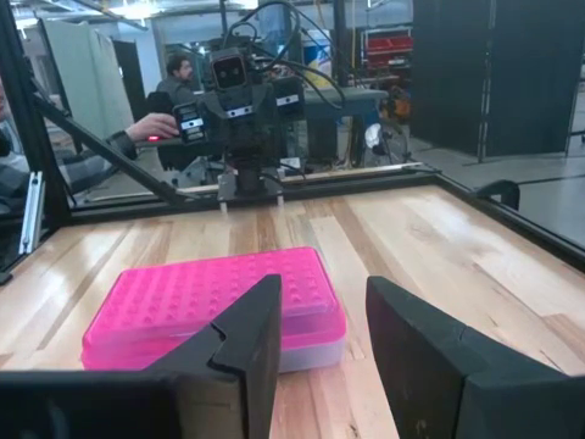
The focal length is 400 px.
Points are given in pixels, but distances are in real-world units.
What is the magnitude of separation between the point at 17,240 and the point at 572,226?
3.007 m

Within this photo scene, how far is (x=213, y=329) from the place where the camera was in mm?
72

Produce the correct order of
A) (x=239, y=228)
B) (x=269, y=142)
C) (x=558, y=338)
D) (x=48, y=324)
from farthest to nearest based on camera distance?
1. (x=269, y=142)
2. (x=239, y=228)
3. (x=48, y=324)
4. (x=558, y=338)

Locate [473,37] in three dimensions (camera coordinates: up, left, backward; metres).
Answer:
(1.802, -1.788, -3.914)

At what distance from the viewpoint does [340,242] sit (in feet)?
1.877

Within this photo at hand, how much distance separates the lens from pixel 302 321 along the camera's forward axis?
1.021ft

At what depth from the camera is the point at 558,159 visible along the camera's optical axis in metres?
3.980

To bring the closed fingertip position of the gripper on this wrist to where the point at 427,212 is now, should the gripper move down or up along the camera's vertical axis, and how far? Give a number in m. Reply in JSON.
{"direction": "up", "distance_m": 0.030}

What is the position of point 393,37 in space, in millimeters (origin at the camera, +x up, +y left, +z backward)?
(2206, -1215, -4793)

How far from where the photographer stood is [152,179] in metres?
0.736

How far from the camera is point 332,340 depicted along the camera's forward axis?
315 millimetres

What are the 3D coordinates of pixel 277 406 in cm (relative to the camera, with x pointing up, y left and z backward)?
(-14.4, 1.2, -30.2)

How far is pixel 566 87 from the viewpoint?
3809 mm

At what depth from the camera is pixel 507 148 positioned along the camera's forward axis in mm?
4087

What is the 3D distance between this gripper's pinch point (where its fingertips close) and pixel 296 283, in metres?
0.242

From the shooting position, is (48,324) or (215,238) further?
(215,238)

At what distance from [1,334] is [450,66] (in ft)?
15.341

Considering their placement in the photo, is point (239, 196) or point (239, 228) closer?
point (239, 228)

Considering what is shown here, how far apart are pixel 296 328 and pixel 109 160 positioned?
53.7cm

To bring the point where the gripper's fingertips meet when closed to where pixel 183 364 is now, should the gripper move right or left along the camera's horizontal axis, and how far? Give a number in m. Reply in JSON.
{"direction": "left", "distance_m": 0.026}

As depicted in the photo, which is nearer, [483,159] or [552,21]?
[552,21]

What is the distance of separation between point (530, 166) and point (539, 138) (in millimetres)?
396

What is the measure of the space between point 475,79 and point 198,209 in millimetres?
4072

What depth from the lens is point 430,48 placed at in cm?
446.2

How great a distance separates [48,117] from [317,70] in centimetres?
104.9

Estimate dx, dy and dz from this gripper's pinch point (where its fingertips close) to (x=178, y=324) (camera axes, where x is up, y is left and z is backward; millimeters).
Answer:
(-63, 98, -197)

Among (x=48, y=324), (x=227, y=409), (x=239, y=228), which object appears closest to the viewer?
(x=227, y=409)
